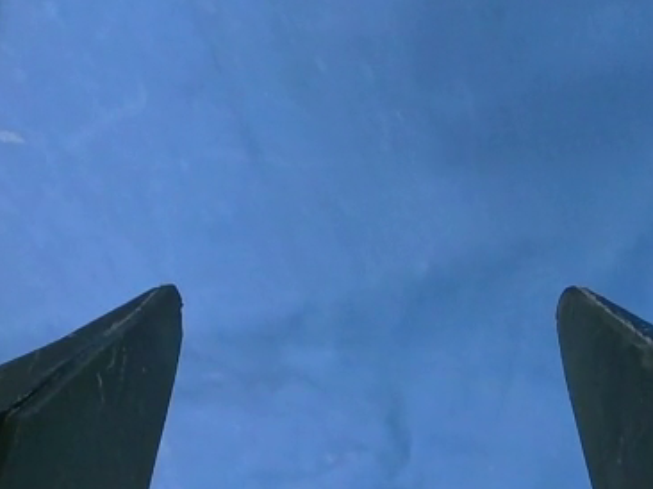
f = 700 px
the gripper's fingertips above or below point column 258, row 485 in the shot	above
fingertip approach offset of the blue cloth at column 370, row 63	9.5 cm
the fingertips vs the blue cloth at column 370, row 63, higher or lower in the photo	lower
